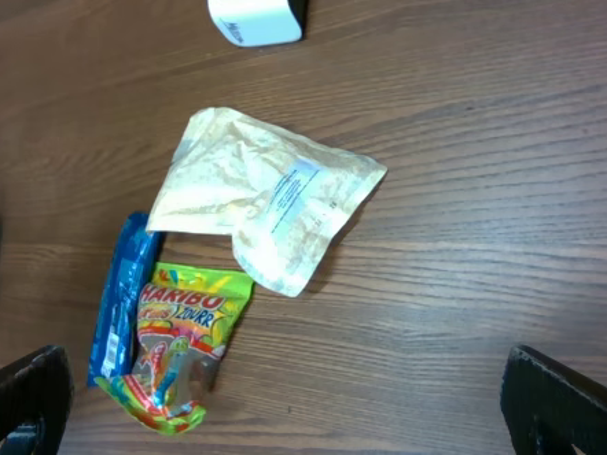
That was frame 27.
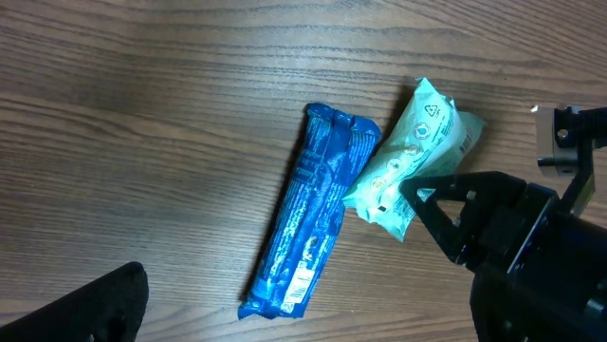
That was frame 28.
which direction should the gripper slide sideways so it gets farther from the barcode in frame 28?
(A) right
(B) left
(B) left
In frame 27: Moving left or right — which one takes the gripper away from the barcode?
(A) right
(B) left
(A) right
